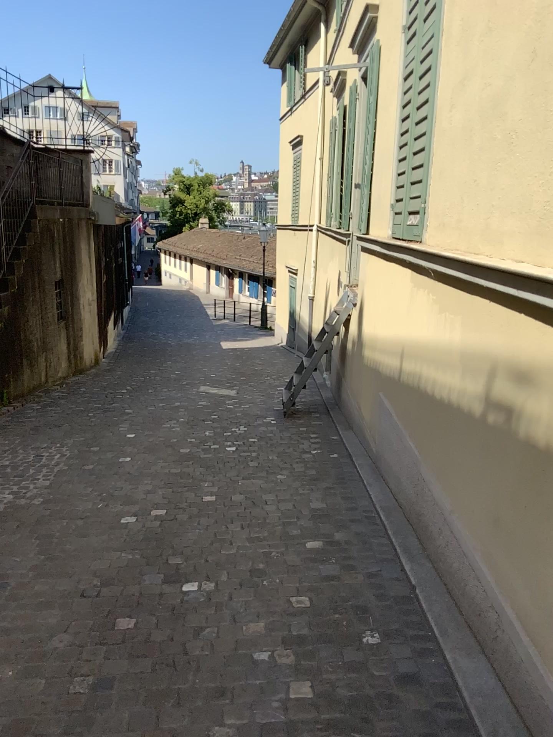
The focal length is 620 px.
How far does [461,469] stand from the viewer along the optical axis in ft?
8.83

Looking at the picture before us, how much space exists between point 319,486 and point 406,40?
3.00 metres

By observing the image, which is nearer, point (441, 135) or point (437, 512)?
point (437, 512)

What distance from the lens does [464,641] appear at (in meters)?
2.39

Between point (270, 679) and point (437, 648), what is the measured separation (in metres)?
0.67

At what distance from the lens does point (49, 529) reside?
3711 millimetres

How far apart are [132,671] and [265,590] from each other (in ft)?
2.51

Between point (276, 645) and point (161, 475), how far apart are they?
7.98 feet

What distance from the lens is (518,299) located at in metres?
2.14

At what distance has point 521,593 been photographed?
2010 mm

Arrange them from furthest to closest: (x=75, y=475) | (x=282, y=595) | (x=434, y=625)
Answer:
(x=75, y=475), (x=282, y=595), (x=434, y=625)

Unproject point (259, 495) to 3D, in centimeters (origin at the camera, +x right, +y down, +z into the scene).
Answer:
(-13, 89, 425)

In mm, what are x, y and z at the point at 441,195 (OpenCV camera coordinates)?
(836, -875, 3164)

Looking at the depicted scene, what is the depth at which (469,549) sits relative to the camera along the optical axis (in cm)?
248

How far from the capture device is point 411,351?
3686mm

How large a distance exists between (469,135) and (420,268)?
0.92 m

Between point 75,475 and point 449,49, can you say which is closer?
point 449,49

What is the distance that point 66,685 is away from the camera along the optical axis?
7.34 feet

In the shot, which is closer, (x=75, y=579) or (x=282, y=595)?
(x=282, y=595)

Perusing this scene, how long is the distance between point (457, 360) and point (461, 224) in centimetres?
61

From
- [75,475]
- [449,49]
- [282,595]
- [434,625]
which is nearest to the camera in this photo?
[434,625]

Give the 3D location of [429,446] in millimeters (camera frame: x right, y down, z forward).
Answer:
(797, 420, 3244)

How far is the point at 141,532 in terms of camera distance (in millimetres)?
3615
